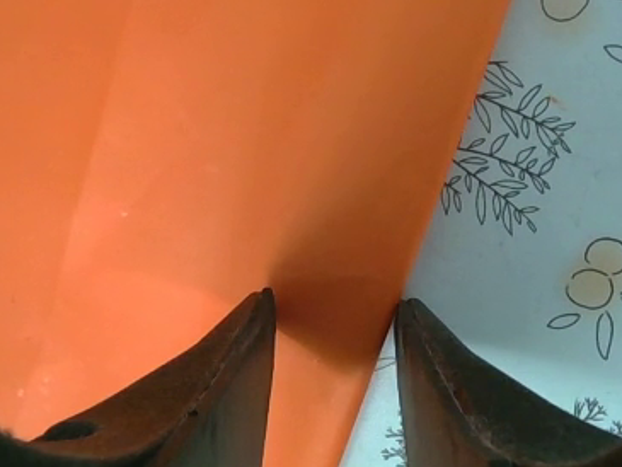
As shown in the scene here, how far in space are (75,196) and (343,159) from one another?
0.06m

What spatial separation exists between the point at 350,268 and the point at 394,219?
0.049 feet

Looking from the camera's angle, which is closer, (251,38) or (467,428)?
(467,428)

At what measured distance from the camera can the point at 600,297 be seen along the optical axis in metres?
0.14

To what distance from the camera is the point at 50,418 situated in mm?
179

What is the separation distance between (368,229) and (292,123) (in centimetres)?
2.7

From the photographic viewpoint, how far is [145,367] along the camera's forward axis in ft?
0.55

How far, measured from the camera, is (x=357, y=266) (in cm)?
14.5

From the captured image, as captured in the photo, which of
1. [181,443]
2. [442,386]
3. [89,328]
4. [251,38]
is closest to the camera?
[181,443]

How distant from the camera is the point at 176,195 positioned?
0.15m

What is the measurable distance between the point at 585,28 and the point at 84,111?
0.344 ft

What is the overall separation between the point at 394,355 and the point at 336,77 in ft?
0.20

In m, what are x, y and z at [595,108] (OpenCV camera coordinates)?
(0.055, -0.024, 0.126)

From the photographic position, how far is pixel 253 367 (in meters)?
0.11

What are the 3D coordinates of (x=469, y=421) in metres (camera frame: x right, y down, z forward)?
(0.019, 0.022, 0.079)

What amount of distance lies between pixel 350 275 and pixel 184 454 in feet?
0.27

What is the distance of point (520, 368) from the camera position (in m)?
0.15

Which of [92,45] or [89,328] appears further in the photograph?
[89,328]

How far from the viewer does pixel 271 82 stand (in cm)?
13.6

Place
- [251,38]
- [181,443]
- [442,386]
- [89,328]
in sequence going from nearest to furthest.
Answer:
[181,443], [442,386], [251,38], [89,328]

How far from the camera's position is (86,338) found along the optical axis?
0.17 metres

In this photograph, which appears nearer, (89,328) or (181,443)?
(181,443)

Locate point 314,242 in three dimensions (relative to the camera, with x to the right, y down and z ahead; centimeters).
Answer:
(0.1, 0.2, 14.6)
